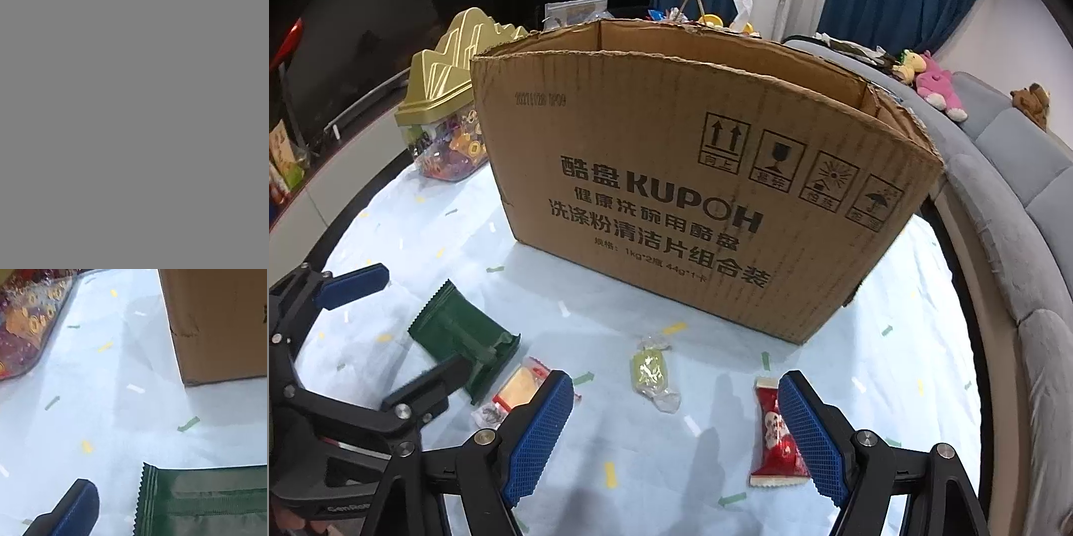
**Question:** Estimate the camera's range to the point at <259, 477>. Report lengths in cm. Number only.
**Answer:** 14.2

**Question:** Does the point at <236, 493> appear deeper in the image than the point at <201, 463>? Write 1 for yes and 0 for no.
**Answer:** 0

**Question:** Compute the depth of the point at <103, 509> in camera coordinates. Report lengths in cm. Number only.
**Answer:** 16.8

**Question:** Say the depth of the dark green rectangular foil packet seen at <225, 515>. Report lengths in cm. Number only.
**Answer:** 13.7

